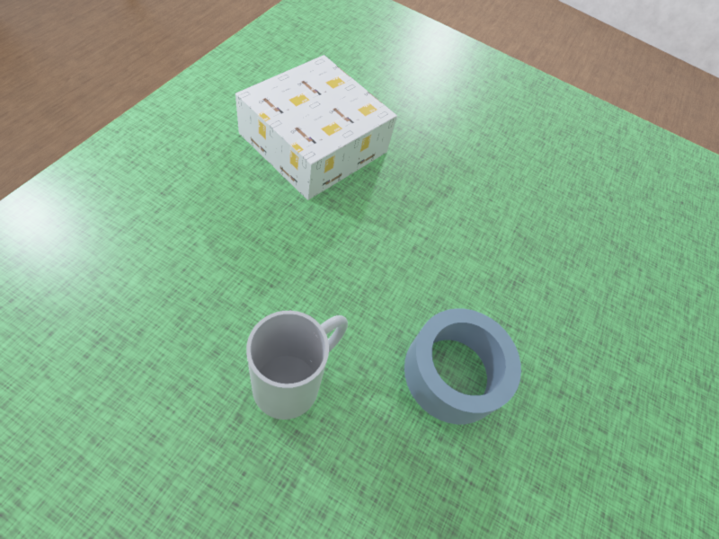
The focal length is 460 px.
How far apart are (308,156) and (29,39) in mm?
2116

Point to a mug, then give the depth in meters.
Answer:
(289, 360), 0.472 meters

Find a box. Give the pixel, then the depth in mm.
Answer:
(315, 125), 563 mm

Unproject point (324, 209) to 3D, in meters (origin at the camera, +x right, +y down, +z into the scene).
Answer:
(-0.044, -0.075, 0.583)

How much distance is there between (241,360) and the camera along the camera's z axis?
1.537 feet

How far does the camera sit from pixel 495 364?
1.581 ft

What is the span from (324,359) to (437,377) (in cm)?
12.6

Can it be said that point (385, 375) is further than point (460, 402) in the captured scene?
Yes

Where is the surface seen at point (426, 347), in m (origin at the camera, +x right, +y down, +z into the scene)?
(0.066, 0.077, 0.455)

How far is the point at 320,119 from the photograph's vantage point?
22.42 inches

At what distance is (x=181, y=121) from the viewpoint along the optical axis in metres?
0.621

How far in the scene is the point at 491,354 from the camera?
488mm

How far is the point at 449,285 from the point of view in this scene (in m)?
0.554

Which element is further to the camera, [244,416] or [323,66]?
[323,66]

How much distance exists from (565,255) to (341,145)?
0.323m

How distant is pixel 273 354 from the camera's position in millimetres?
460

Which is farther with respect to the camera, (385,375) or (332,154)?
(332,154)

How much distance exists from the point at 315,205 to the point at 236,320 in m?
0.181

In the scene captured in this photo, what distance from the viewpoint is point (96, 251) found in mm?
506
